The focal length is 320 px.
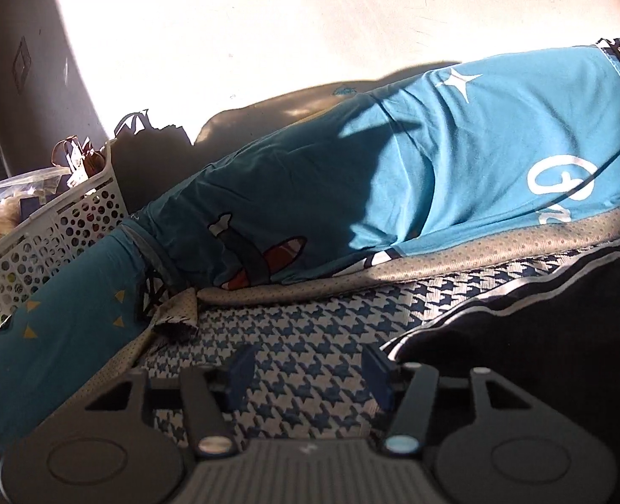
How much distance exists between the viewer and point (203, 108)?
1.485 ft

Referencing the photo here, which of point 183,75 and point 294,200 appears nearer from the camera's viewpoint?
point 294,200

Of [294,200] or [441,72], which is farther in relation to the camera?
[294,200]

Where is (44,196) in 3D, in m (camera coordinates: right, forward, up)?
(-0.452, 0.390, 0.107)

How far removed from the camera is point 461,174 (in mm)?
265

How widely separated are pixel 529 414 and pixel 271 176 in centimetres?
34.6

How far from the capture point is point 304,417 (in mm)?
196

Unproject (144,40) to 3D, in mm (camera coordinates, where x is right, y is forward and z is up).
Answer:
(-285, 404, 379)

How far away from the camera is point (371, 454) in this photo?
5.4 centimetres

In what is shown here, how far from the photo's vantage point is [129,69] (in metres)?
0.447

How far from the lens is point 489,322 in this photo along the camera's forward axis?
176mm

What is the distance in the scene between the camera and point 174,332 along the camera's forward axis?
37.6cm

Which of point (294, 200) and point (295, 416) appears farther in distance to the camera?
point (294, 200)

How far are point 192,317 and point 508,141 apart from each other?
398 mm

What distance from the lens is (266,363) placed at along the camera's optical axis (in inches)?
10.35

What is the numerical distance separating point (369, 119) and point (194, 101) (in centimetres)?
31.4

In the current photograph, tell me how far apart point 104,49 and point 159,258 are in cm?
45.7

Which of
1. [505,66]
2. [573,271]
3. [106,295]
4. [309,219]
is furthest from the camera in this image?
[106,295]

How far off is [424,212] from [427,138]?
0.074m

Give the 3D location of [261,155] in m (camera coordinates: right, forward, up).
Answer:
(-0.058, 0.367, 0.117)

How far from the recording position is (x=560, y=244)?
8.12 inches

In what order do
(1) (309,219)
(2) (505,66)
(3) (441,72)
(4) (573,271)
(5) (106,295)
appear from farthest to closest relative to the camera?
(5) (106,295) > (1) (309,219) > (3) (441,72) > (2) (505,66) > (4) (573,271)

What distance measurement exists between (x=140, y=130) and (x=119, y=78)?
12.4 centimetres
